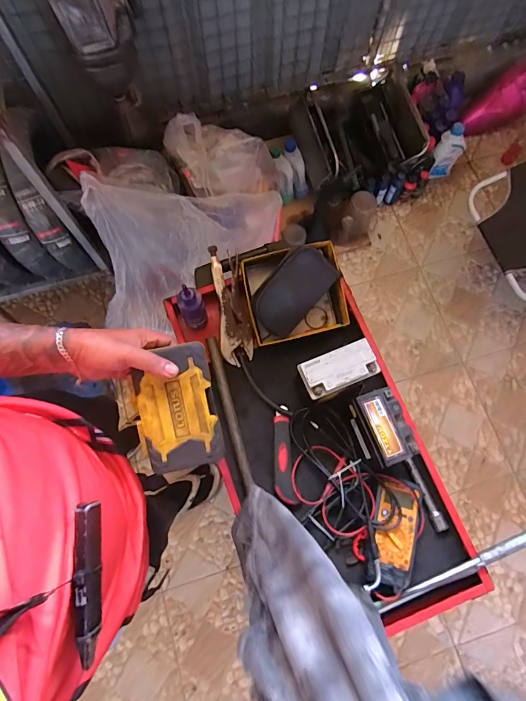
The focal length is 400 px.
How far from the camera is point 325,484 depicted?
0.66 metres

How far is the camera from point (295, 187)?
156.0cm

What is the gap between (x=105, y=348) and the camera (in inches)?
17.68

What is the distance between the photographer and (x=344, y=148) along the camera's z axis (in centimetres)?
153.1

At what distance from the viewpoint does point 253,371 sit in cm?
74.2

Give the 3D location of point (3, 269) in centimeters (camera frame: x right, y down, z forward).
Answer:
(-73.6, -23.0, 112.4)

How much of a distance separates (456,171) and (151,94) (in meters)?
1.26

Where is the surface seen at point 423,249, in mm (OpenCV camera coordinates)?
(644, -408, 1589)

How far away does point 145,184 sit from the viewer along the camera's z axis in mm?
1049

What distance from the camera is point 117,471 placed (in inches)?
21.10

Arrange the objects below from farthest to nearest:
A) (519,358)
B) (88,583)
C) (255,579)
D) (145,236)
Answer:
(519,358)
(145,236)
(255,579)
(88,583)

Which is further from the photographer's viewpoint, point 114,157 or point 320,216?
point 320,216

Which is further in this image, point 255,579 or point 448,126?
point 448,126

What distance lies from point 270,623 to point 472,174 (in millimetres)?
1842

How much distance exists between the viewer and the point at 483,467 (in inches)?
53.25

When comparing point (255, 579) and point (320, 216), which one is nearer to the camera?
point (255, 579)

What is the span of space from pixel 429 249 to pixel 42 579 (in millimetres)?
1651

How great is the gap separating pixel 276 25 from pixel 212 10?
8.91 inches

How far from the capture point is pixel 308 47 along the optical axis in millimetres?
1395

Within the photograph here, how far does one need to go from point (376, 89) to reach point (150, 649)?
6.823 ft

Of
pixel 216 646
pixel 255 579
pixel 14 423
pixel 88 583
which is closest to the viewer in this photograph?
pixel 88 583

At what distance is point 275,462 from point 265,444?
0.114 feet

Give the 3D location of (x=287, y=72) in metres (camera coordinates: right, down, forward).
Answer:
(0.090, -1.022, 1.452)
